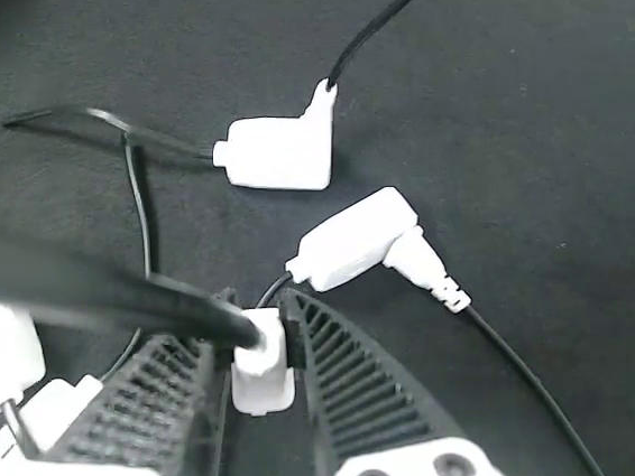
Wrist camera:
Prompt: Which one is closer up, the small white connector at 263,373 or pixel 60,80?
Response: The small white connector at 263,373

Prompt: Please report how much more distance separates the camera from pixel 614,93 than from pixel 453,379. (Unit: centimeters)
Response: 6.1 centimetres

Prompt: Please tell me whether pixel 339,252 or pixel 200,137 is farther from the camera.
Response: Pixel 200,137

Prompt: Depth to pixel 398,147, please. (Unit: centimeters)
Response: 25.8 centimetres

Prompt: Could you estimate how far pixel 493,282 is from the camera, in centimeters?
Response: 22.6 centimetres

Prompt: Distance of pixel 398,147 relative to the small white connector at 263,373, in centimeters?
Response: 17.1 centimetres

